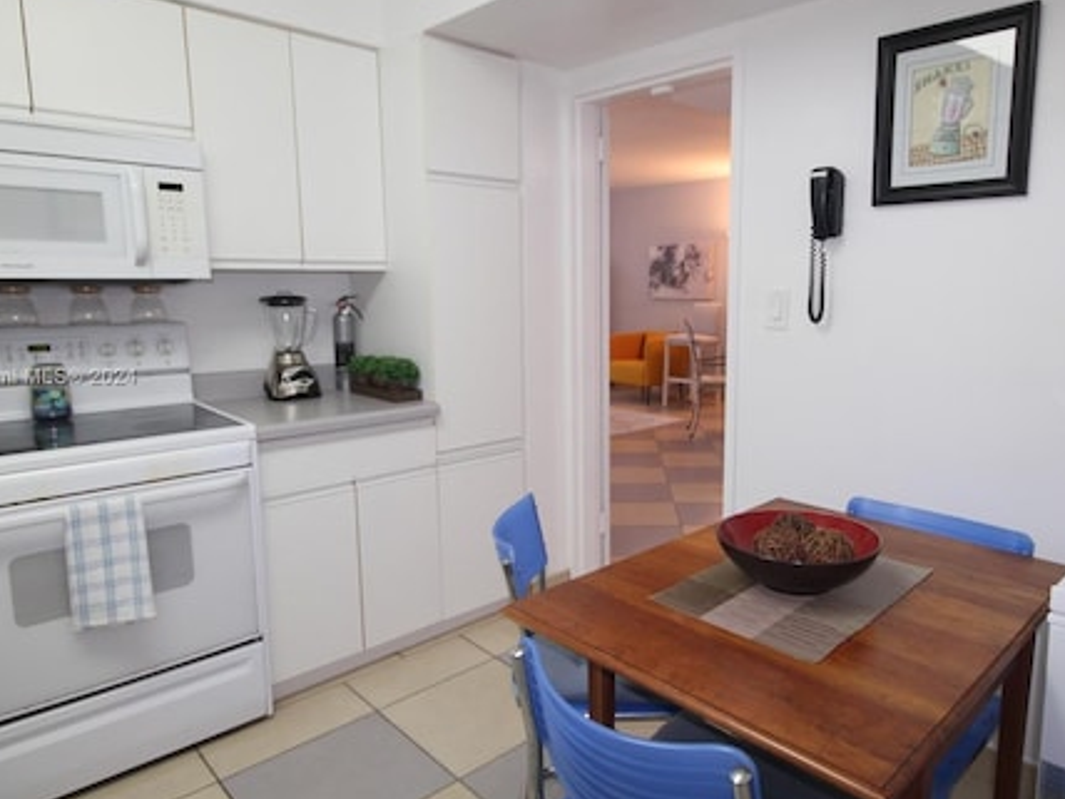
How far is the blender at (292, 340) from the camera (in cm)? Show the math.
Opposite edges: (278, 292), (292, 400)
Real size ≈ 40.1 cm
Size in the image = sqrt((292 - 278)^2 + (400 - 292)^2) = 109 px
Focal length ≈ 710 px
Distance from the camera = focal length * real size / size in the image = 710 * 40.1 / 109 = 261.2 cm
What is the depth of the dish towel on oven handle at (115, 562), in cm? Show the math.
Opposite edges: (101, 499), (114, 625)
Real size ≈ 31.9 cm
Size in the image = sqrt((114 - 101)^2 + (625 - 499)^2) = 127 px
Distance from the camera = focal length * real size / size in the image = 710 * 31.9 / 127 = 178.3 cm
